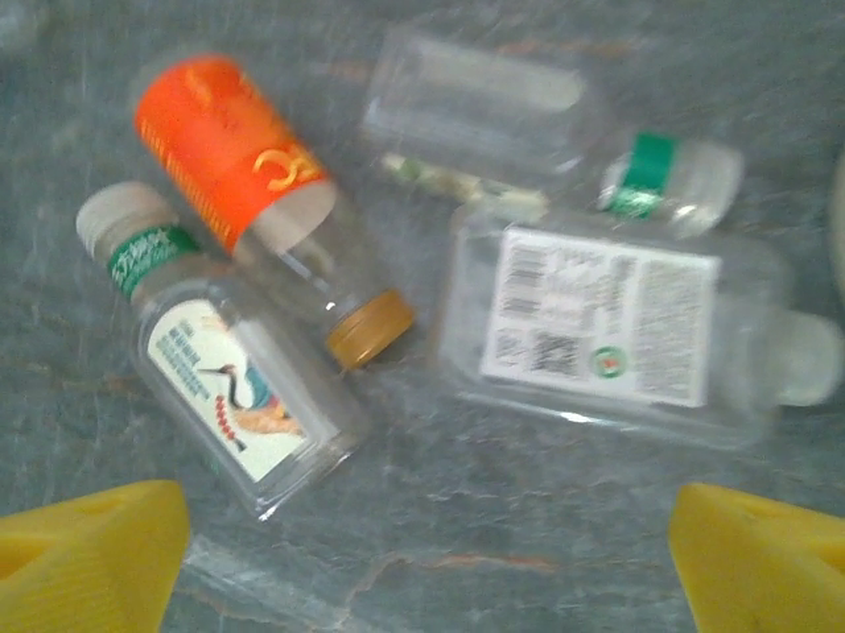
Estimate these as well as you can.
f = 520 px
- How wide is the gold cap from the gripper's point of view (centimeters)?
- I'd say 2.0 cm.
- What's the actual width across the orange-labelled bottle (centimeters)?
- Maybe 5.6 cm.
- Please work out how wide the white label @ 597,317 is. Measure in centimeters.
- Around 6.0 cm across.
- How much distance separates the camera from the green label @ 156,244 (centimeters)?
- I'd estimate 22.8 cm.
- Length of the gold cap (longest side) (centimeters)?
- Roughly 3.9 cm.
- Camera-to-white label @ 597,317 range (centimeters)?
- I'd estimate 20.5 cm.
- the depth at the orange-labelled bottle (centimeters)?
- That's 21.6 cm.
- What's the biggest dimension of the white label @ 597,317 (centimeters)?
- It comes to about 8.6 cm.
